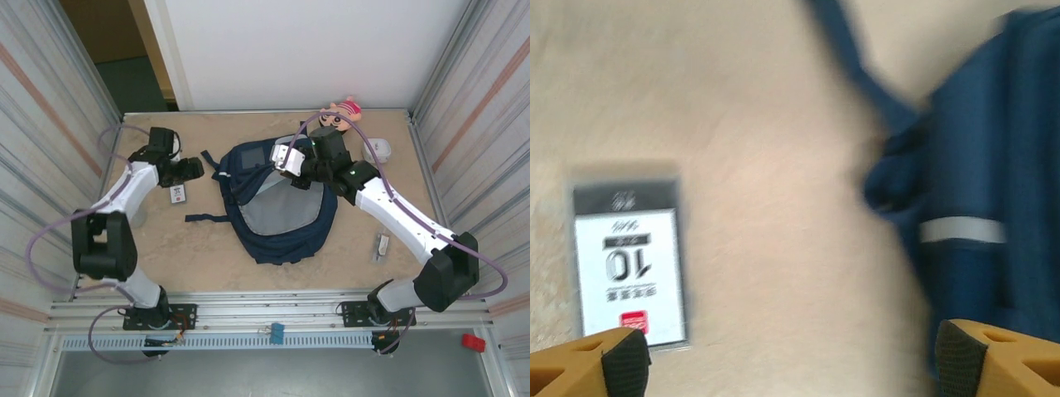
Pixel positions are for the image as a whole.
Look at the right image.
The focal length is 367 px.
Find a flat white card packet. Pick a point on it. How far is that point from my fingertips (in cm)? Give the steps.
Where the fingertips would meet: pixel (788, 339), depth: about 9.4 cm
Flat white card packet: pixel (631, 266), depth: about 17.8 cm
Ahead = object depth - fingertip depth = 17.8 - 9.4 = 8.4 cm
Right of the fingertips: about -7.6 cm
Down from the fingertips: about -0.5 cm
Straight-line distance = sqrt(ahead^2 + right^2 + down^2) = sqrt(8.4^2 + (-7.6)^2 + (-0.5)^2) = 11.3 cm
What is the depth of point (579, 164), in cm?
18.2
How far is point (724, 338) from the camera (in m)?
0.196
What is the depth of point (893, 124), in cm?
20.3
